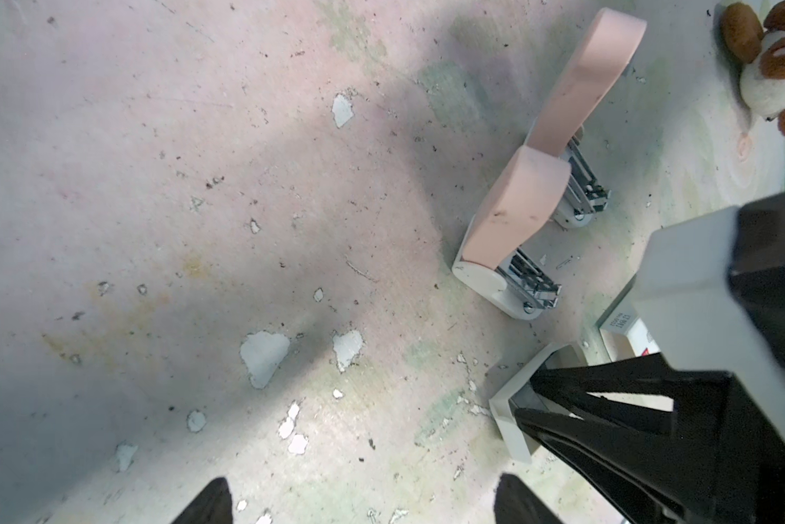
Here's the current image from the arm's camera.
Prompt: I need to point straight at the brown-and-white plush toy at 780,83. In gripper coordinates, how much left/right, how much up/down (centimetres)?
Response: right: 32.4cm, up: 9.6cm

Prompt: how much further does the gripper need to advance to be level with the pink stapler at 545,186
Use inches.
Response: 1.8in

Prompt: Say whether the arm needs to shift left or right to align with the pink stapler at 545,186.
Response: right

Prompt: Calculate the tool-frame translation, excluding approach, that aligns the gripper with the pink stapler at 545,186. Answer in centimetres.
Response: right: 5.6cm, up: 6.5cm

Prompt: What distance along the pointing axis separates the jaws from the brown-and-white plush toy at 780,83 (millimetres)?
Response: 244mm

